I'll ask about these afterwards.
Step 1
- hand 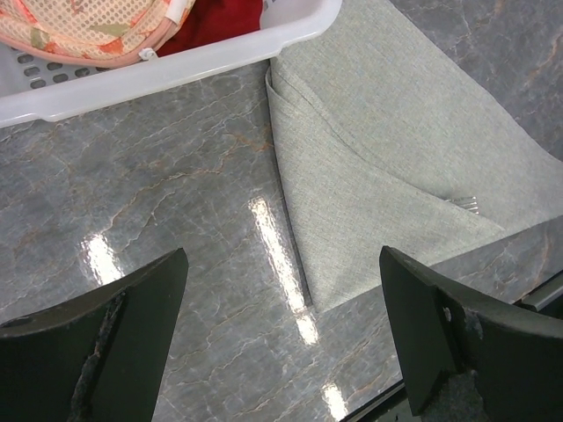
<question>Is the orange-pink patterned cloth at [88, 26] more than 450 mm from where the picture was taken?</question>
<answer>no</answer>
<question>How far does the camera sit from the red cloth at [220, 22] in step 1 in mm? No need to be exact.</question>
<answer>about 261 mm</answer>
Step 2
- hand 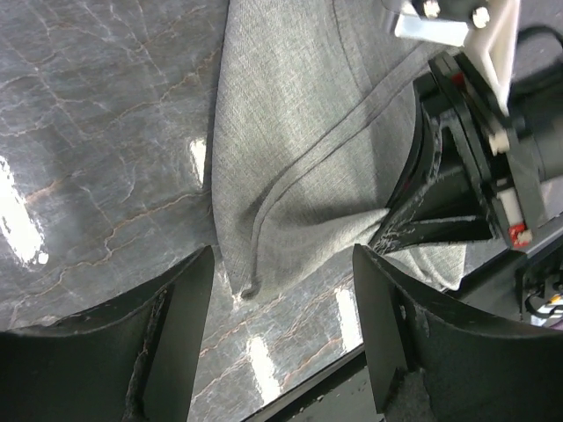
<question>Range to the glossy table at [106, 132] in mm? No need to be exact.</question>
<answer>about 163 mm</answer>
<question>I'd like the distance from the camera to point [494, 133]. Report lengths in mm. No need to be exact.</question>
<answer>about 147 mm</answer>
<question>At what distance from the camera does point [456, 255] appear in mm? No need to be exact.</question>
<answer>about 268 mm</answer>
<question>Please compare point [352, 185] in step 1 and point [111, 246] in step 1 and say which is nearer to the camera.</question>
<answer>point [111, 246] in step 1</answer>
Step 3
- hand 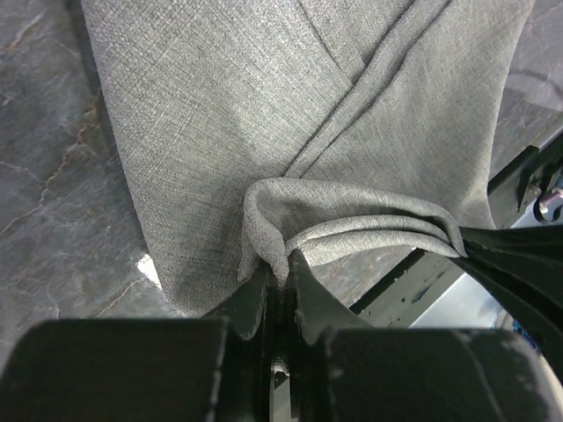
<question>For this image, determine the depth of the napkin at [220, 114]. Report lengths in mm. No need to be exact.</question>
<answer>about 129 mm</answer>
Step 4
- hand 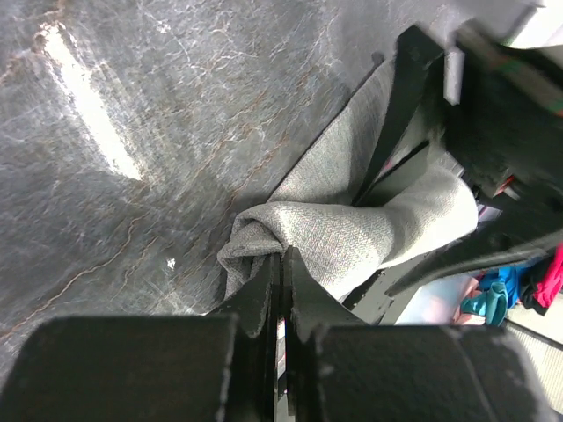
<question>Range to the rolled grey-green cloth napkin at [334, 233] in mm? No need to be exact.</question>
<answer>about 166 mm</answer>
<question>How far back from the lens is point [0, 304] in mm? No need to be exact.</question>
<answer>about 94 mm</answer>
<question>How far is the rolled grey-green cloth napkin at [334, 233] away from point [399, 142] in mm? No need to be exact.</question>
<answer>about 58 mm</answer>
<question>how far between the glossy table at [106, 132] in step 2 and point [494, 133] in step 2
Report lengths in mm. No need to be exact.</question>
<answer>about 176 mm</answer>
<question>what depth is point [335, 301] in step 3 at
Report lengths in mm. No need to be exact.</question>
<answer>about 89 mm</answer>
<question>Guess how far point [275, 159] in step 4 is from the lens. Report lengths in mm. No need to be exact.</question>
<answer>about 158 mm</answer>
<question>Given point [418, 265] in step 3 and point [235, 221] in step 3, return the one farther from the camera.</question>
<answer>point [418, 265] in step 3</answer>
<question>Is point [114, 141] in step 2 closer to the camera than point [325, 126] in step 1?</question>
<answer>yes</answer>
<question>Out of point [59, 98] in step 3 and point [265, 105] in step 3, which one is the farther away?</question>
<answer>point [265, 105] in step 3</answer>
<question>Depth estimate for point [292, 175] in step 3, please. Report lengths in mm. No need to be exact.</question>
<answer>about 162 mm</answer>
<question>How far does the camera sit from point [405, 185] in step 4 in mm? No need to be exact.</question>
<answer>about 218 mm</answer>
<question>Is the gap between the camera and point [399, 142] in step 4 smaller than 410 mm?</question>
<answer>yes</answer>
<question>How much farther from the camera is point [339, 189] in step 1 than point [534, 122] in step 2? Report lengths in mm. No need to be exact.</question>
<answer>192 mm</answer>
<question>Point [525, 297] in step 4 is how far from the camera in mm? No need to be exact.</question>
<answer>about 822 mm</answer>
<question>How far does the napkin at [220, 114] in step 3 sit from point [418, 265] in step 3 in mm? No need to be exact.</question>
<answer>about 258 mm</answer>
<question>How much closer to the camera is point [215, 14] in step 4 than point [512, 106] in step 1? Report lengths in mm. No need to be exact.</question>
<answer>328 mm</answer>
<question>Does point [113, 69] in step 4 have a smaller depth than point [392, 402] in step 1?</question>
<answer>yes</answer>
